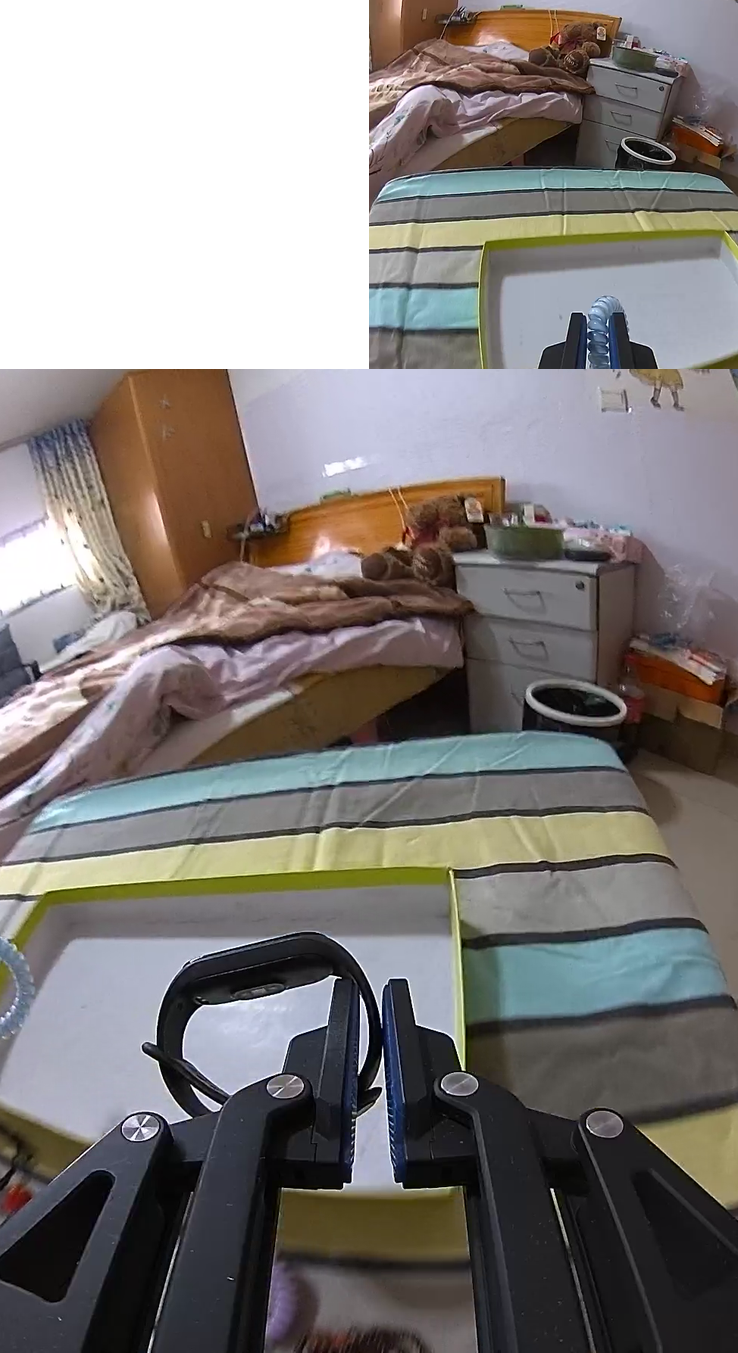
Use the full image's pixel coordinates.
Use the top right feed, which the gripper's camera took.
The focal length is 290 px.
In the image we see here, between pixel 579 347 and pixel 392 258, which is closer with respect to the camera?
pixel 579 347

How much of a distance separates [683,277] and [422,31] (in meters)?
2.480

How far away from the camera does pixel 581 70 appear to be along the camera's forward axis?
1.297 m

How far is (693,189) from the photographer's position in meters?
0.445

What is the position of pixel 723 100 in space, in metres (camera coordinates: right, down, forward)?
(0.937, -0.535, 1.416)

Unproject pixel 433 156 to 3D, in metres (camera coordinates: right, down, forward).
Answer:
(-0.337, -0.092, 0.764)

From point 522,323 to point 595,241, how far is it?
0.364 ft

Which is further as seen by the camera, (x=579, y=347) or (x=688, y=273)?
(x=688, y=273)

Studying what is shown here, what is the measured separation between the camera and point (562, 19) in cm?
164.1

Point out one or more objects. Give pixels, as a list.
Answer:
- pale blue coiled-plastic bracelet (600,340)

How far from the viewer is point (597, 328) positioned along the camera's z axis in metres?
0.105

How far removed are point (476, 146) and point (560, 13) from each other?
1.252 m

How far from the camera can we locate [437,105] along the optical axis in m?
0.738

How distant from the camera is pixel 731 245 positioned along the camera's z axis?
0.289 metres

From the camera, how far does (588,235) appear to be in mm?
284

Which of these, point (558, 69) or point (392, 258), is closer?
point (392, 258)

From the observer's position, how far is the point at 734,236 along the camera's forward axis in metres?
0.348

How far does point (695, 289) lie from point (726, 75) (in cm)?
155.0
